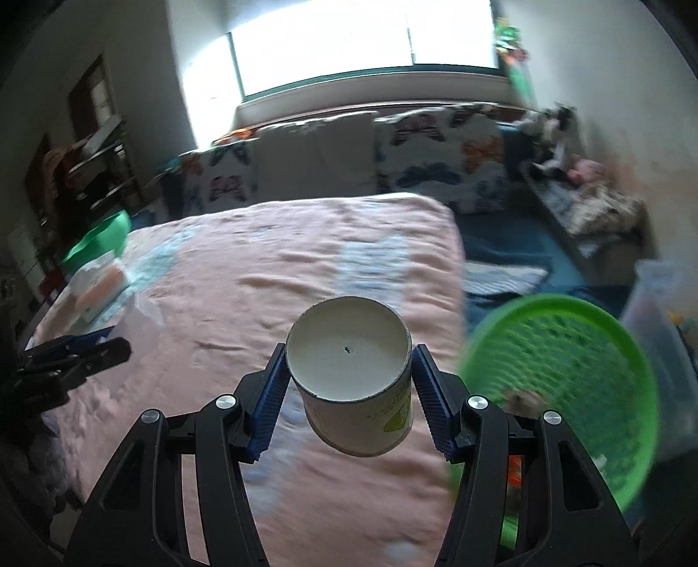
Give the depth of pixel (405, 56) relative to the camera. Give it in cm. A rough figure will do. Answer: 139
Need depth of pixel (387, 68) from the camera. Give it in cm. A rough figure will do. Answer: 147
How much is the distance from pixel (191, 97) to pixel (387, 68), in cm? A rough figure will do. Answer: 135
